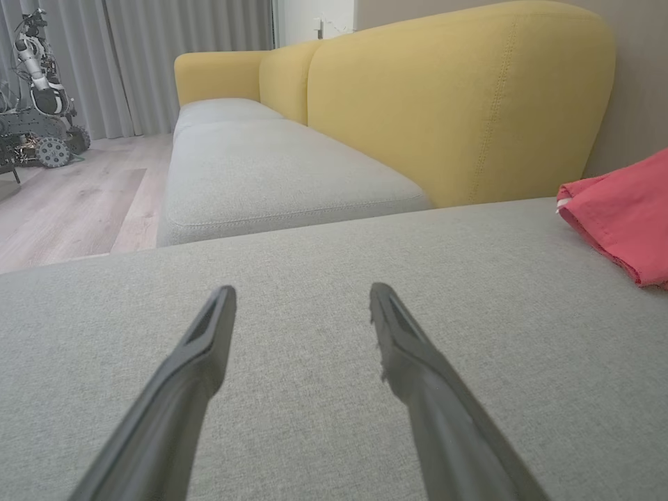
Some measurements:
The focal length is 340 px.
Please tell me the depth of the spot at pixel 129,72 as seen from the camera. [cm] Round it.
292
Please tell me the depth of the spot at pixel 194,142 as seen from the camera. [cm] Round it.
108
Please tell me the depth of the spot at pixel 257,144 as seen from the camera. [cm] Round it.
98
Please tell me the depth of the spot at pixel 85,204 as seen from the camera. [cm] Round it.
154
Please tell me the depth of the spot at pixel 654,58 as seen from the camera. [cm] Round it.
65
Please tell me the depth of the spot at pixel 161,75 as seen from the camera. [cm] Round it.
303
